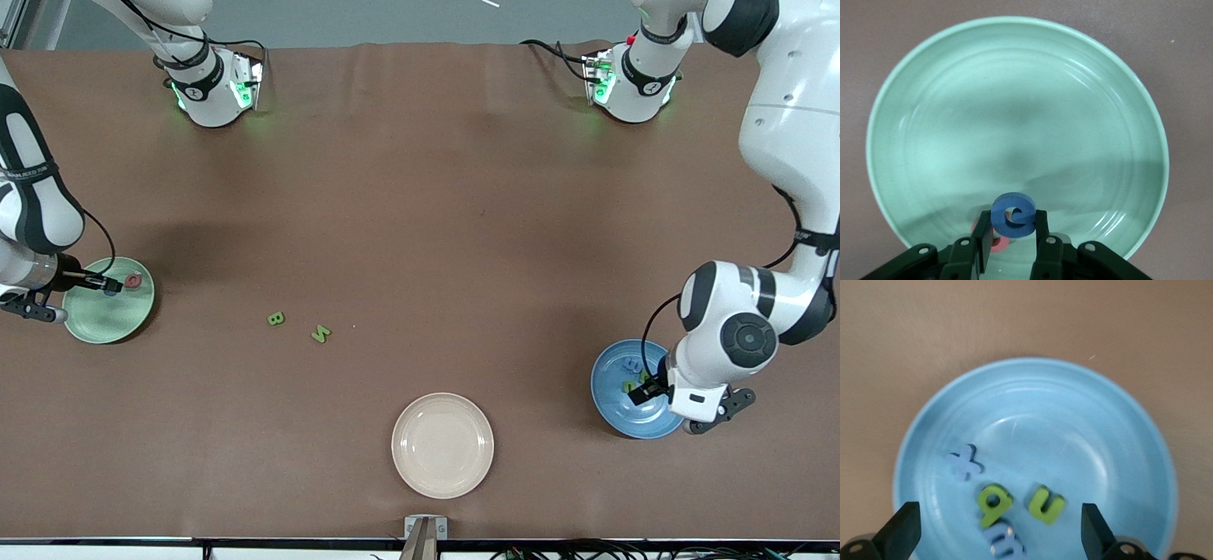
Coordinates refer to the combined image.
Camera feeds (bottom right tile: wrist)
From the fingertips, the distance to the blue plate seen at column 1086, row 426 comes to 9.0 cm.
